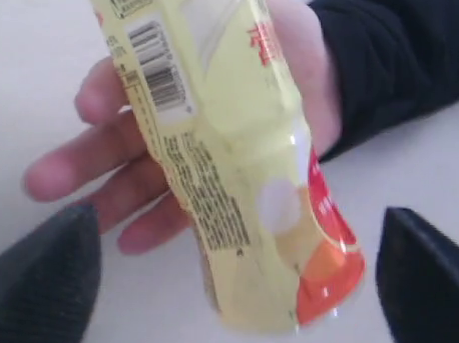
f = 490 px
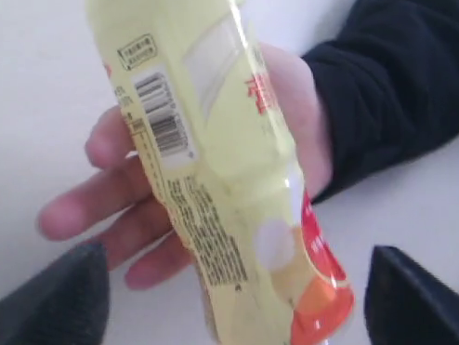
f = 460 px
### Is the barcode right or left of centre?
left

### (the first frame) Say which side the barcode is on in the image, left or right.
left

